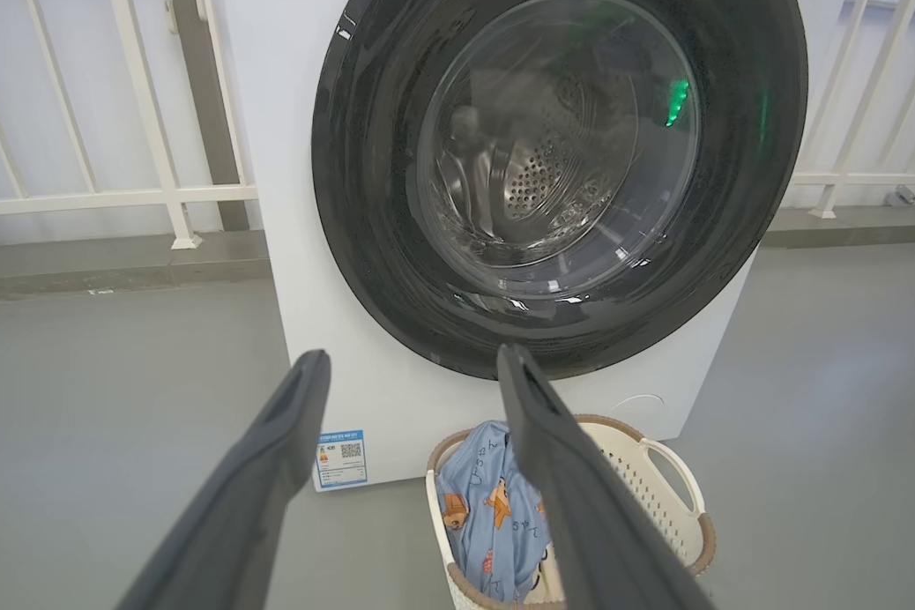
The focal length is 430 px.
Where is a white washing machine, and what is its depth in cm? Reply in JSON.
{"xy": [523, 131], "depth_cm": 44.4}
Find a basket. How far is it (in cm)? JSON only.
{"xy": [684, 524], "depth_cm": 45.6}
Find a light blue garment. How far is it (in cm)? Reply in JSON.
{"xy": [480, 475], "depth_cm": 47.5}
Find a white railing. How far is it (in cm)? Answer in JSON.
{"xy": [170, 195], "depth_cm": 103.1}
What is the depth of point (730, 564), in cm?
51.8
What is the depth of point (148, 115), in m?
0.944
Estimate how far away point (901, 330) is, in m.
0.959
